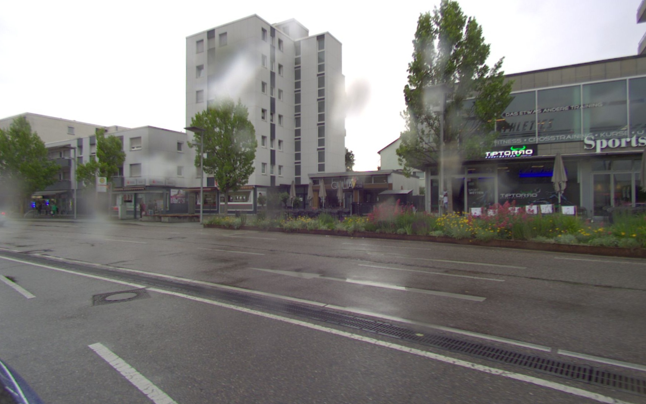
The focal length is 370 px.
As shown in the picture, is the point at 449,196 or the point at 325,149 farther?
the point at 325,149

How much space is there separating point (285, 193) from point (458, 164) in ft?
53.8

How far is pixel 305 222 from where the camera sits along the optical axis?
16350mm

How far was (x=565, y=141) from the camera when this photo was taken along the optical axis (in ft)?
62.2

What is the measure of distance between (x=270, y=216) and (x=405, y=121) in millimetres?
8775

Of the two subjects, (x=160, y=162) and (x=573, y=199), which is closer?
(x=573, y=199)

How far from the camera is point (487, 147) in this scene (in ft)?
58.6

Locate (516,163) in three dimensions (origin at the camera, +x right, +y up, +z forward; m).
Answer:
(10.94, 2.15, 21.55)

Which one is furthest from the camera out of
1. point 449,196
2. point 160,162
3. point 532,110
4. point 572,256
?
point 160,162

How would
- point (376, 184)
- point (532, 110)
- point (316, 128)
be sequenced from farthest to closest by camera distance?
point (316, 128) > point (376, 184) > point (532, 110)

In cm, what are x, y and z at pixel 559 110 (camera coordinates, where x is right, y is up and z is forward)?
(1229, 465, 1982)

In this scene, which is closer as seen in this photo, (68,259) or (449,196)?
(68,259)

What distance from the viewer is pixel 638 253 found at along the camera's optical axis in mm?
8819

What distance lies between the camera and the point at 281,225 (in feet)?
58.2

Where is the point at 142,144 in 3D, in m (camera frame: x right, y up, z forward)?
(-18.85, 5.81, 38.07)

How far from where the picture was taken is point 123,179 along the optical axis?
3948 centimetres

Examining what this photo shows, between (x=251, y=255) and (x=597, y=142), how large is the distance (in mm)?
17706

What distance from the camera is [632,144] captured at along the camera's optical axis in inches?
698

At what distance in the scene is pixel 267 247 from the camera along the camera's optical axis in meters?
11.5

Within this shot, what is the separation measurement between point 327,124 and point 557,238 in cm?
3344

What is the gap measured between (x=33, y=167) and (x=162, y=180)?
1445cm

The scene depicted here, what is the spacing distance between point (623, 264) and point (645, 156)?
1085 cm

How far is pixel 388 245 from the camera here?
37.5 feet
